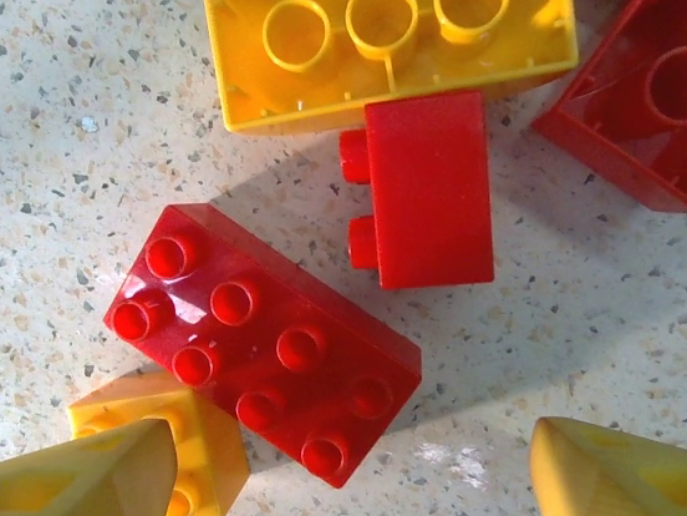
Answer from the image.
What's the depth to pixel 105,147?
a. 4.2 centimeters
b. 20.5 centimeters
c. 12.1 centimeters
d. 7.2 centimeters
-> c.
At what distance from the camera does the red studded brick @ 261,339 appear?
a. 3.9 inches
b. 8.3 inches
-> a.
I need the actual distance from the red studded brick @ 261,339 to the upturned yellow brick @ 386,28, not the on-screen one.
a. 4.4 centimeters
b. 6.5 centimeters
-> b.
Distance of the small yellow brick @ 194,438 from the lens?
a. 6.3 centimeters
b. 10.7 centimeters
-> b.
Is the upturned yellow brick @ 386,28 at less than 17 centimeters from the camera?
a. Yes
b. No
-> a.
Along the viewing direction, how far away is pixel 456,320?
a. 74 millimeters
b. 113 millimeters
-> b.
